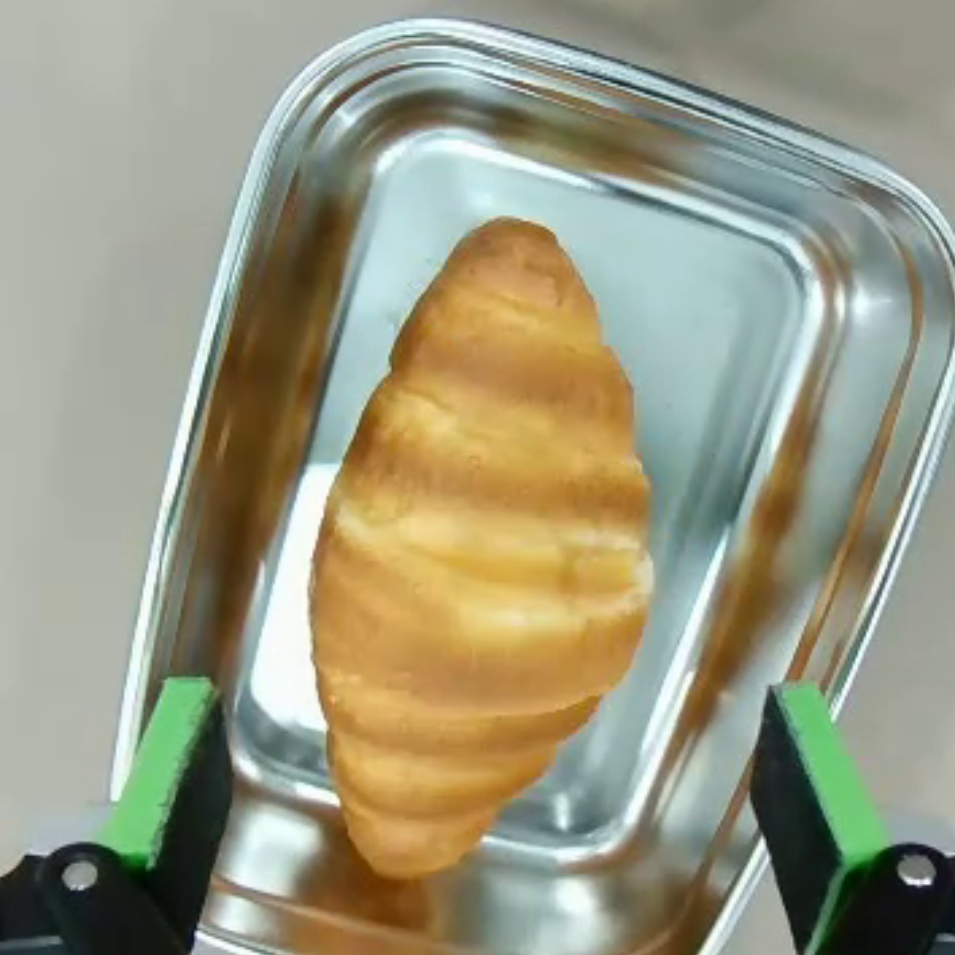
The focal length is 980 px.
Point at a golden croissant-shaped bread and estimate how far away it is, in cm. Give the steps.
Location: (478, 602)
Endpoints: (317, 552), (646, 541)
Size in the image = √((646 - 317)² + (552 - 541)²) = 329 px
True size ≈ 6.5 cm
Distance from the camera = focal length × true size / size in the image = 980 × 6.5 / 329 = 19.4 cm
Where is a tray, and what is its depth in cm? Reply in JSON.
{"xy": [778, 284], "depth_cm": 20.8}
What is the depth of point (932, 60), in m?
0.202
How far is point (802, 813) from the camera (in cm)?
11.0
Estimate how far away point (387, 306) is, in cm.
20.5
